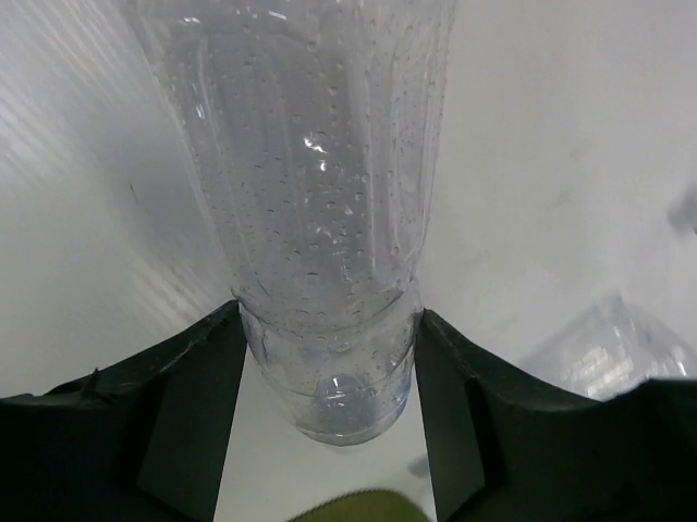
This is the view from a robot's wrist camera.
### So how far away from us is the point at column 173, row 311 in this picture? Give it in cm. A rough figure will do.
~21 cm

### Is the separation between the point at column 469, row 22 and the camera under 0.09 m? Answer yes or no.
no

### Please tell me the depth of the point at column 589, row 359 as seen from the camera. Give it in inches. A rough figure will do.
~13 in

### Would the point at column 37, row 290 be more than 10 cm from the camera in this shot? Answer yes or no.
yes

